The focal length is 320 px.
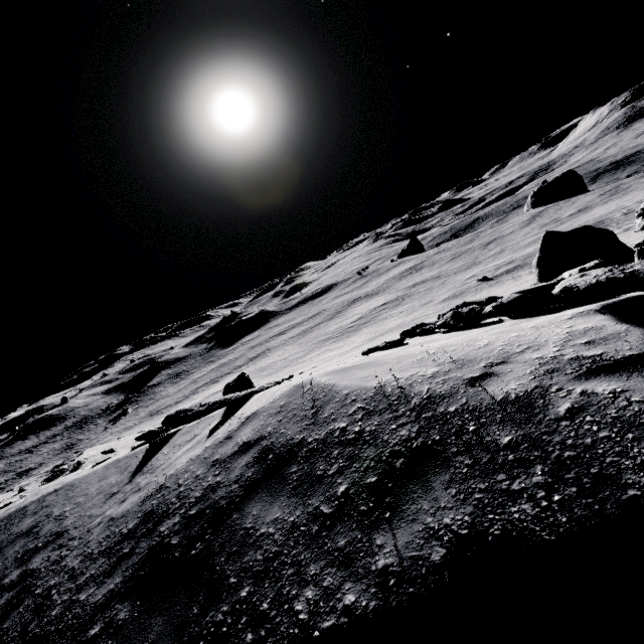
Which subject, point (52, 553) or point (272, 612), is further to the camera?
point (52, 553)

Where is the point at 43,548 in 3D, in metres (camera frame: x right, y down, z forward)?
(-6.44, 5.25, 7.45)

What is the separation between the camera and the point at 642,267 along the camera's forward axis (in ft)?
12.7

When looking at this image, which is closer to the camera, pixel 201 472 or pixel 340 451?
pixel 340 451

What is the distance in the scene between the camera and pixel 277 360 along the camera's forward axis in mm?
54500

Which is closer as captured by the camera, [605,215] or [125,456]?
[125,456]

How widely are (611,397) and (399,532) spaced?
2144 millimetres

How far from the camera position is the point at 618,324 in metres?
4.02

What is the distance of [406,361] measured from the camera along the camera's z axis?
18.0ft

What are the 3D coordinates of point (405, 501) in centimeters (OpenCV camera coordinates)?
(78, 169, 302)

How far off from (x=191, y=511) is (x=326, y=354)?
114ft

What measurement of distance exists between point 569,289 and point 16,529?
1485 cm

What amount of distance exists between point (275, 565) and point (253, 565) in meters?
0.32

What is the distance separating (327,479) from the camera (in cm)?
383

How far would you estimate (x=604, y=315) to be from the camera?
4445 mm

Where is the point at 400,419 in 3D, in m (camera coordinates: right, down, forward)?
(0.98, 1.20, 3.99)

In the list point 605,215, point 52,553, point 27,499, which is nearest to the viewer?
point 52,553

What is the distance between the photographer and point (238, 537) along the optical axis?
3854 millimetres

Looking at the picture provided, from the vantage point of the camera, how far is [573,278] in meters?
4.89

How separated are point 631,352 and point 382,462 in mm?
2799

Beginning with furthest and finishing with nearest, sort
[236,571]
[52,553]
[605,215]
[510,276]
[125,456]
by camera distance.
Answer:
[605,215]
[510,276]
[125,456]
[52,553]
[236,571]

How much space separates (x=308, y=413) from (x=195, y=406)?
24.7ft

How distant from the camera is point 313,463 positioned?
166 inches
